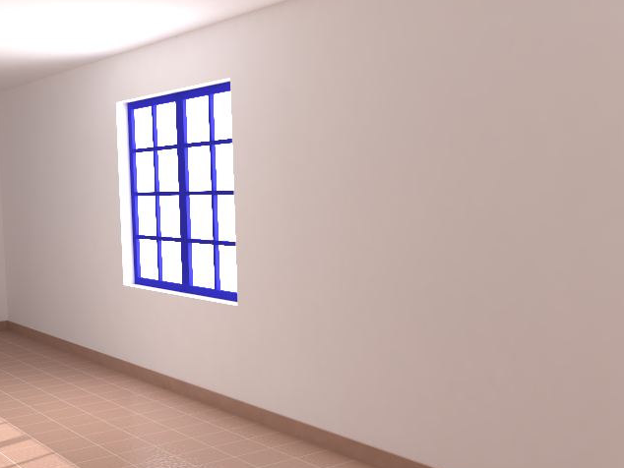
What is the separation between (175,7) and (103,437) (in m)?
2.55

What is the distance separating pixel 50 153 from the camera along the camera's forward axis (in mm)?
8042

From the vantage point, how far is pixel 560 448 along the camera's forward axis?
11.6 ft

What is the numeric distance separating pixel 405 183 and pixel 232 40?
179 centimetres

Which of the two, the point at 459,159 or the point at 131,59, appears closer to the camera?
the point at 459,159

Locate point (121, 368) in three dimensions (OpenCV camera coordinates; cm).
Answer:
(-153, 108, 701)

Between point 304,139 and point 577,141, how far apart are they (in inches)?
71.6

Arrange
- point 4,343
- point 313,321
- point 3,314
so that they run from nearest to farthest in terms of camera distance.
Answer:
1. point 313,321
2. point 4,343
3. point 3,314

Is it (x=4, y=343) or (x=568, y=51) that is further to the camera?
(x=4, y=343)

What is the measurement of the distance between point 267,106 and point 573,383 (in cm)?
251

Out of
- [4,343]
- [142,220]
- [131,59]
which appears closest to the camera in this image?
[131,59]

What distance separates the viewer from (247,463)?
4607 mm

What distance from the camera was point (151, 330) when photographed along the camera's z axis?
21.5 feet

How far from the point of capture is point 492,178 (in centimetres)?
376

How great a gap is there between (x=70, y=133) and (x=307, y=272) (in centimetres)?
359

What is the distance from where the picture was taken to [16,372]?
7138mm

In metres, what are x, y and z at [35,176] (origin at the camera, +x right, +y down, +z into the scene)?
(-2.64, -0.55, 8.39)

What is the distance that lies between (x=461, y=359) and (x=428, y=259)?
492mm

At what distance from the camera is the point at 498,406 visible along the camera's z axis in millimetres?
3803

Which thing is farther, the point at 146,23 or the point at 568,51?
the point at 146,23

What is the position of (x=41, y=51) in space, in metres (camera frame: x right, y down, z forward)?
(-2.00, -1.35, 6.51)

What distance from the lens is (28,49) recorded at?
640 cm

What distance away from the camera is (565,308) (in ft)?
11.4
